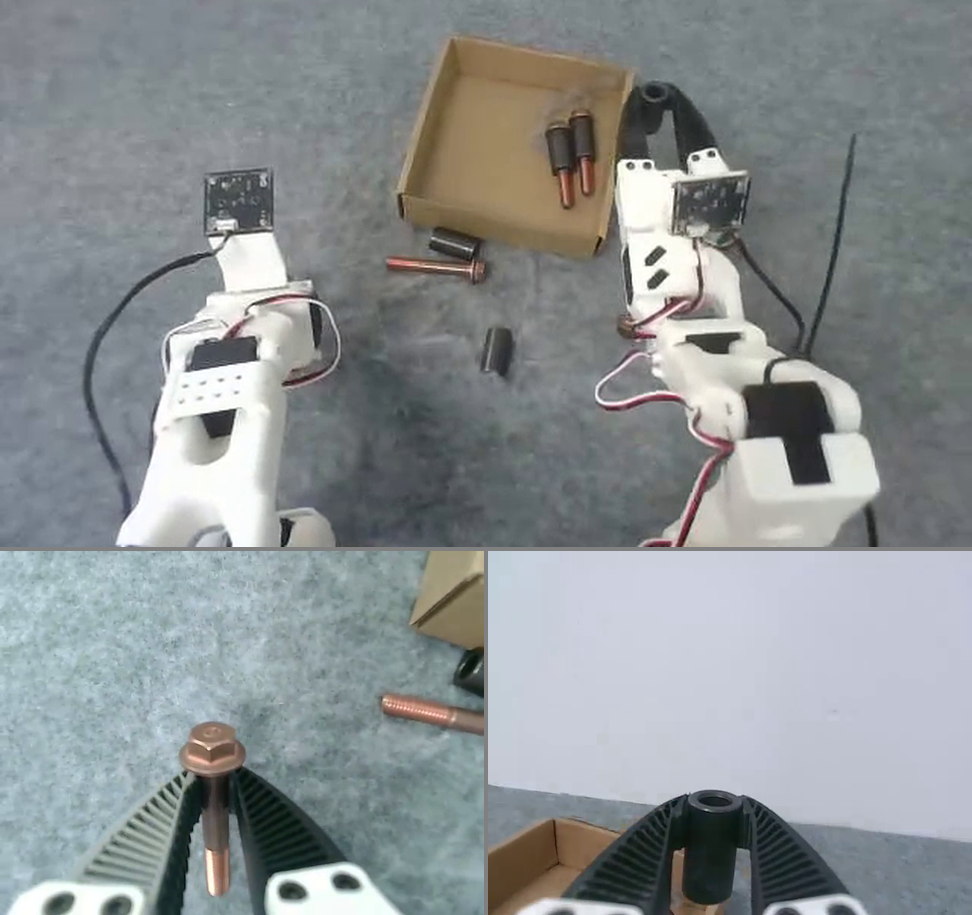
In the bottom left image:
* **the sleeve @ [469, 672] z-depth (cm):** 15.8
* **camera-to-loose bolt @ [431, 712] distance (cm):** 16.2
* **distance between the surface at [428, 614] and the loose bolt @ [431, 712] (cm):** 4.6
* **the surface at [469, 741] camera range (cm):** 16.6
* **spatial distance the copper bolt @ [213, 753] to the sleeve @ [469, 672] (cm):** 12.8
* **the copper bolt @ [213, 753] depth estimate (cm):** 11.5
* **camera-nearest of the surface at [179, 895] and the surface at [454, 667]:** surface at [179, 895]
